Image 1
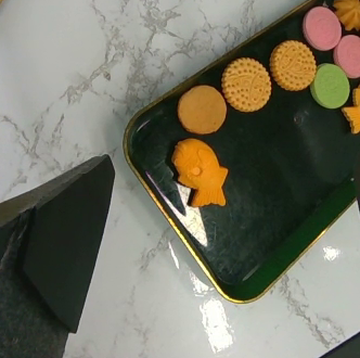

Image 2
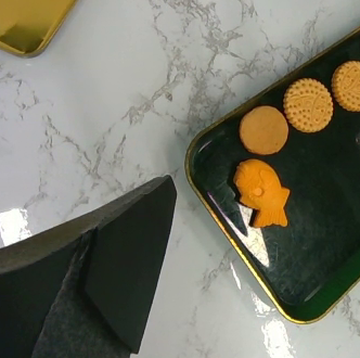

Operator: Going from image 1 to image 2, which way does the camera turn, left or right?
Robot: left
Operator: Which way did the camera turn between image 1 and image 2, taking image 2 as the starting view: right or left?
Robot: right
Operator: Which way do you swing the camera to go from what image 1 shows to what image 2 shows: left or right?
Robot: left
